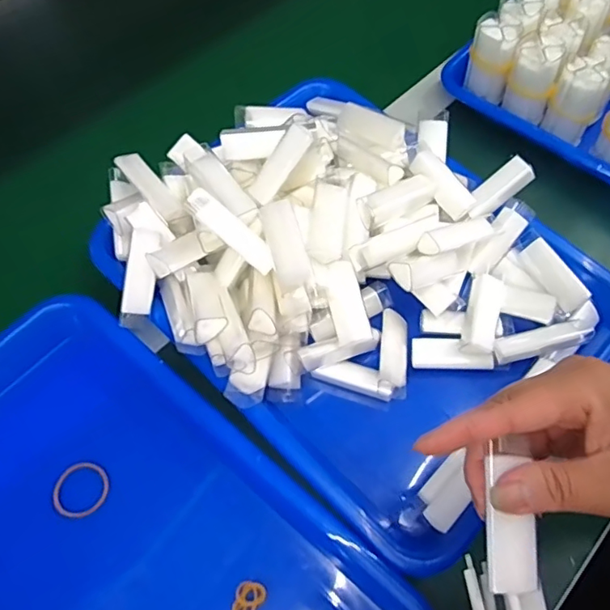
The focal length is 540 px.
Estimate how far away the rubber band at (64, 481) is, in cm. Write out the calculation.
Edge pixels: (52, 490), (110, 490)
Real size ≈ 3.6 cm
Size in pixels = 110 - 52 = 58 px
Distance = focal length · real size / size in pixels = 540 · 3.6 / 58 = 33.5 cm
